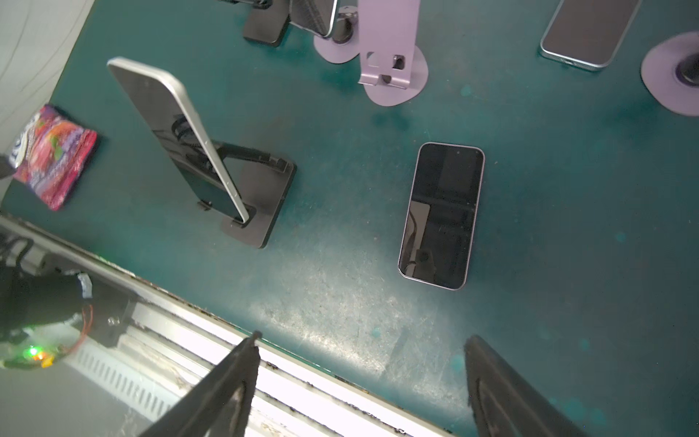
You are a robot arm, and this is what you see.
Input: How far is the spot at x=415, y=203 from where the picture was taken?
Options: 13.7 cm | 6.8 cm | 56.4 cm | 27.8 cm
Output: 27.8 cm
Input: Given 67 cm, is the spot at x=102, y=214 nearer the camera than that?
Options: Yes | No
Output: Yes
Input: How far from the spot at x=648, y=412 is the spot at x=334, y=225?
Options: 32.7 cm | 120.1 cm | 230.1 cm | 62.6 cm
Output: 32.7 cm
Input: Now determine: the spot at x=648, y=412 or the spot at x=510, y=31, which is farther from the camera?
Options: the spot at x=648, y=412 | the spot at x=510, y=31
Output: the spot at x=510, y=31
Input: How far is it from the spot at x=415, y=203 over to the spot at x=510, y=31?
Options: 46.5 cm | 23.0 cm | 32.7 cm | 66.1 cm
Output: 23.0 cm
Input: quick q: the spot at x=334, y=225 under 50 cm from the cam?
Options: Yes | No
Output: Yes
